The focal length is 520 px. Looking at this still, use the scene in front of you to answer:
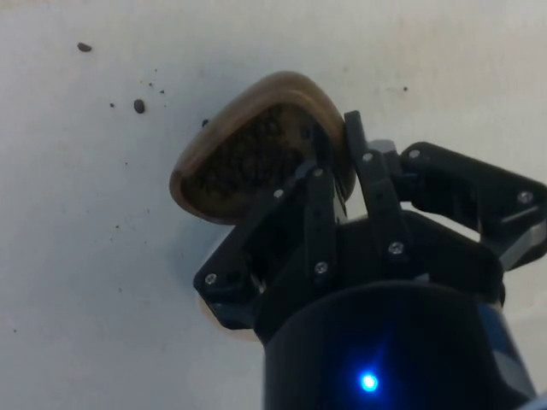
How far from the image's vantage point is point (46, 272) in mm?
453

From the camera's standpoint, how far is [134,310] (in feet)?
1.590

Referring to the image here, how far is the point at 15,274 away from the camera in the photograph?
45.3 cm

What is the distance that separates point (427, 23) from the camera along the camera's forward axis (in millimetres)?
347

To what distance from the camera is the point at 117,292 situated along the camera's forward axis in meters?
0.471

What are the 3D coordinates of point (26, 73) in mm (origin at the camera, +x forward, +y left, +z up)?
(353, 168, 94)

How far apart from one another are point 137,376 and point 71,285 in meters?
0.133

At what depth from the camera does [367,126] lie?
0.388 meters

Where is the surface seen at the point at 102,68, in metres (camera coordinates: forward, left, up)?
(0.353, 0.117, 0.098)

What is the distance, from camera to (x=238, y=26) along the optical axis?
1.120ft

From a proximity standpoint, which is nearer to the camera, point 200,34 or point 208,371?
point 200,34

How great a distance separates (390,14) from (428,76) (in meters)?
0.053

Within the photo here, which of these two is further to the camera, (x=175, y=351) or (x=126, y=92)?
(x=175, y=351)

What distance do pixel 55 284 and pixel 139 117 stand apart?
0.185 m

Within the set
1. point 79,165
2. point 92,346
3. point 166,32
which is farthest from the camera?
point 92,346

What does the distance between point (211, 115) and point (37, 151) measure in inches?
5.21

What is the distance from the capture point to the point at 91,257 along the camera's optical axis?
447 millimetres
